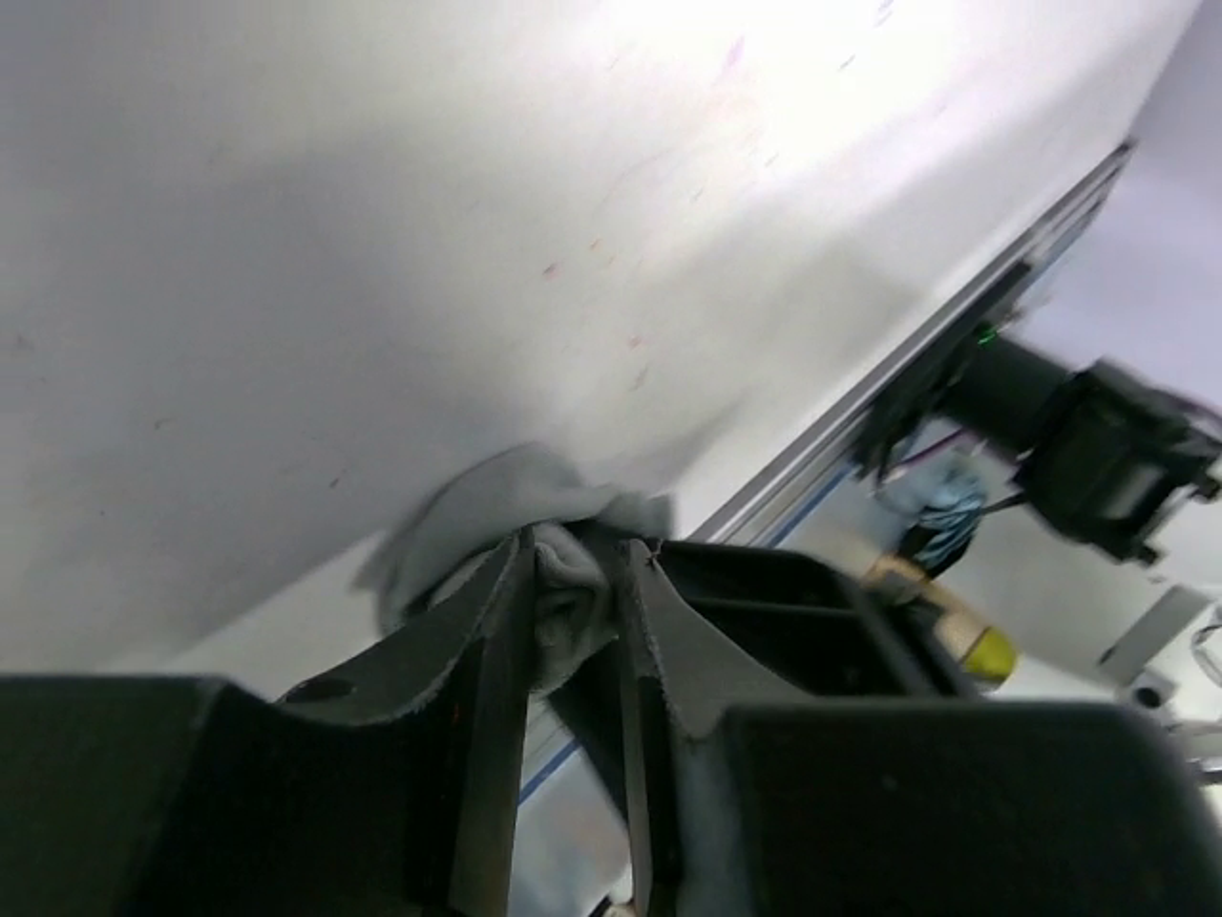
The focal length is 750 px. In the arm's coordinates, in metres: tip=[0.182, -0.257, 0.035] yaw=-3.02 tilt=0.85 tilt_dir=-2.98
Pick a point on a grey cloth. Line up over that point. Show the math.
Grey cloth: at (524, 486)
Where the gripper would land: (486, 481)
Error right in the picture ≈ 0.009 m
Error up in the picture ≈ -0.007 m
Picture right, in the arm's axes = (cos(yaw), sin(yaw)) = (cos(-3.02), sin(-3.02)) = (-0.993, -0.121)
Picture up, in the arm's axes = (-sin(yaw), cos(yaw)) = (0.121, -0.993)
Move = error right × picture right + error up × picture up = 0.009 × (-0.993, -0.121) + (-0.007) × (0.121, -0.993) = (-0.010, 0.006) m
Target = tip + move = (0.182, -0.257) + (-0.010, 0.006) = (0.172, -0.251) m
Distance to move = √((-0.010)² + 0.006²) = 0.012 m
Lined up before the move (within 0.02 m)? 0.012 < 0.02, so yes
